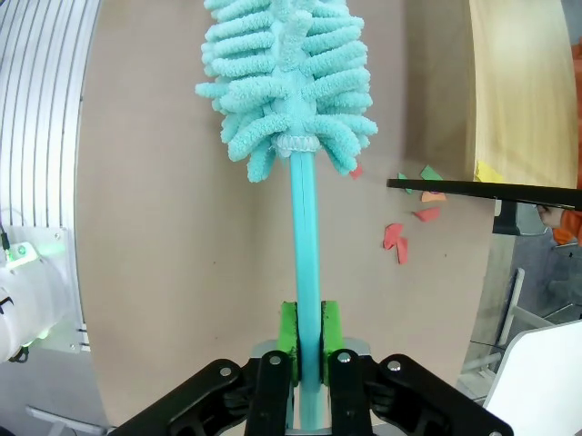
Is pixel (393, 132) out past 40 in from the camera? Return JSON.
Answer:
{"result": false}
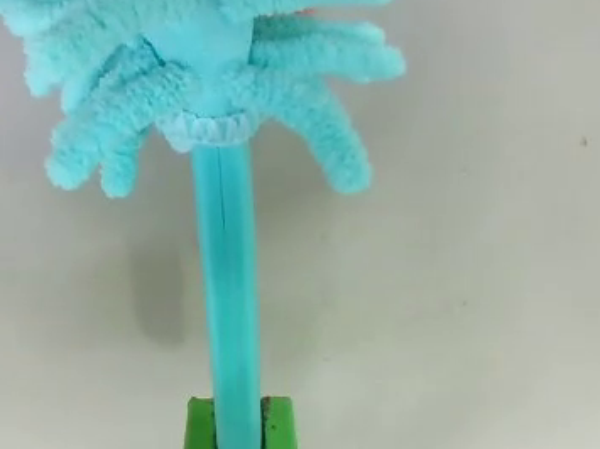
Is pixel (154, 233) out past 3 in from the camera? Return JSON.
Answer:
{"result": true}
